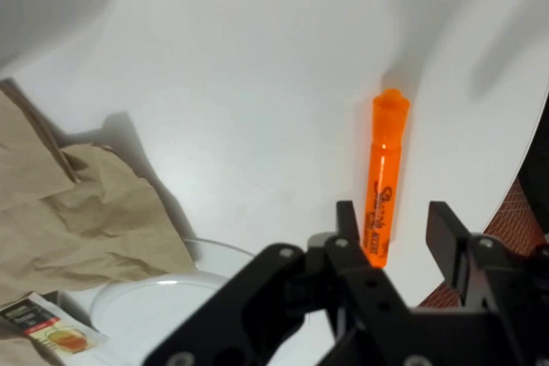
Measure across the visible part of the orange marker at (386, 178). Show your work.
True span ≈ 1.7 cm
Endpoints: (368, 175), (398, 180)
Span in the image = sqrt((398 - 368)^2 + (180 - 175)^2) = 30 px
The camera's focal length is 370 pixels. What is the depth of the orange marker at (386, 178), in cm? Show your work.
Distance = focal length * true span / span in the image = 370 * 1.7 / 30 = 21.0 cm
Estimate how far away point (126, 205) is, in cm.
21.3
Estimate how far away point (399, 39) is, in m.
0.178
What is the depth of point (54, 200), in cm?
20.9
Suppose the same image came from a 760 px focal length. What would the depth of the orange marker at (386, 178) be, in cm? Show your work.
Distance = focal length * true span / span in the image = 760 * 1.7 / 30 = 43.1 cm
